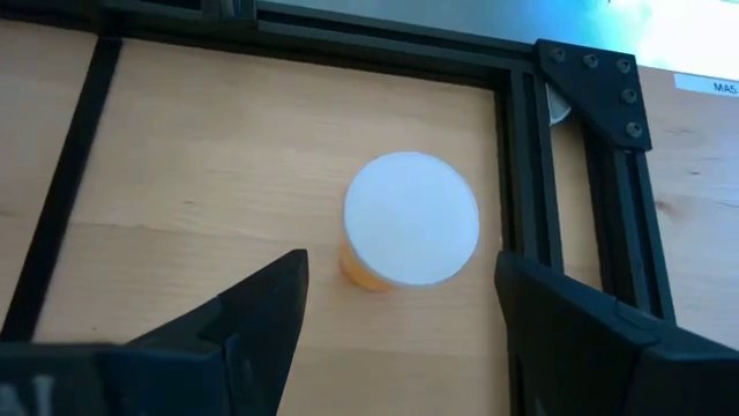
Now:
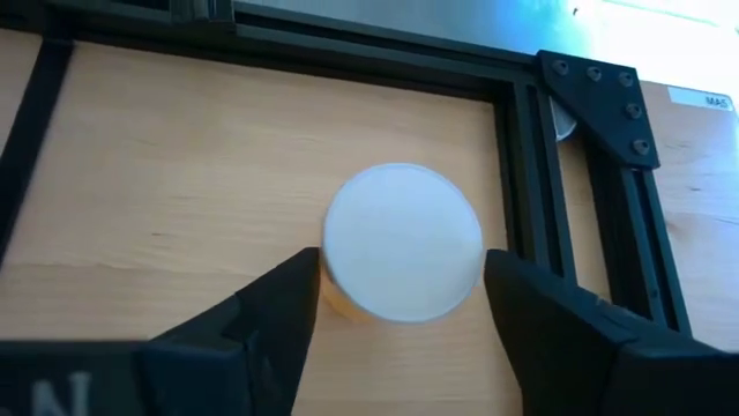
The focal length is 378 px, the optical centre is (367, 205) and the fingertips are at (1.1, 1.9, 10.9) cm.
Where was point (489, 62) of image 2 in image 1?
[488, 51]
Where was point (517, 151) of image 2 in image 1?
[512, 135]
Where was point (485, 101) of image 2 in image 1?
[486, 88]
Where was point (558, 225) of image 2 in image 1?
[547, 206]
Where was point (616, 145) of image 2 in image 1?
[609, 128]
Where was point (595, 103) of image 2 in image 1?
[590, 89]
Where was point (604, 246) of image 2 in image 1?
[596, 227]
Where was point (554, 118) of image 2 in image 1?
[549, 103]
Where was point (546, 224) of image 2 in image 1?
[535, 202]
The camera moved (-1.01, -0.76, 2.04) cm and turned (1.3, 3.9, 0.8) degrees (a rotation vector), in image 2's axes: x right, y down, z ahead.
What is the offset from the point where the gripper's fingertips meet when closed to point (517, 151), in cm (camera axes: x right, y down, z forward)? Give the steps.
Same point in image 1: (512, 135)
Lens distortion: small
Without the rotation = (512, 135) rotated by (-1.3, -3.9, -0.8) degrees = (482, 144)
Disparity in x = 482 - 517 = -35 px
Pixels from centre = 482 - 367 = 115 px
Depth = (focal length × move right - pixels from centre × move ahead) / disparity = (378 × (-1.01) - 115 × 2.04) / (-35) = (-381.78 - 234.6) / (-35) = -616.38 / (-35) = 17.6 cm
Right of the camera = (x - centre x) × depth / focal length = (517 - 367) × 17.6 / 378 = 7.0 cm
Down from the camera = (y - centre y) × depth / focal length = (151 - 205) × 17.6 / 378 = -2.5 cm
From the fingertips = (right, down, depth) - fingertips = (7.0, -2.5, 17.6) - (1.1, 1.9, 10.9) = (5.9, -4.4, 6.7) cm
Between the fingers? no
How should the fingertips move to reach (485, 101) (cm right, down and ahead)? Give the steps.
Same point in image 1: (486, 88)
Lens distortion: small
Without the rotation = (486, 88) rotated by (-1.3, -3.9, -0.8) degrees = (456, 98)
Disparity in x = 456 - 485 = -29 px
Pixels from centre = 456 - 367 = 89 px
Depth = (focal length × move right - pixels from centre × move ahead) / disparity = (378 × (-1.01) - 89 × 2.04) / (-29) = (-381.78 - 181.56) / (-29) = -563.34 / (-29) = 19.4 cm
Right of the camera = (x - centre x) × depth / focal length = (485 - 367) × 19.4 / 378 = 6.1 cm
Down from the camera = (y - centre y) × depth / focal length = (101 - 205) × 19.4 / 378 = -5.3 cm
From the fingertips = (right, down, depth) - fingertips = (6.1, -5.3, 19.4) - (1.1, 1.9, 10.9) = (5.0, -7.2, 8.5) cm
Between the fingers? no
